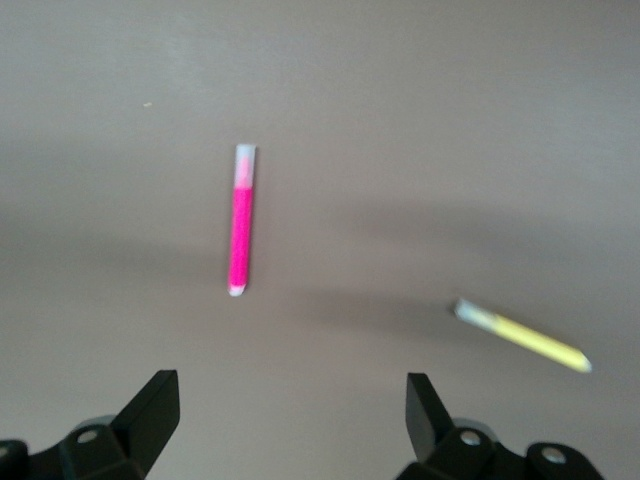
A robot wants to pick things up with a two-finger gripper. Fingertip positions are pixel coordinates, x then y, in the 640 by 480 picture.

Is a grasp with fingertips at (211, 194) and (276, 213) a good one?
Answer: Yes

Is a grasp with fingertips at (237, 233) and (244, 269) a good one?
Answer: No

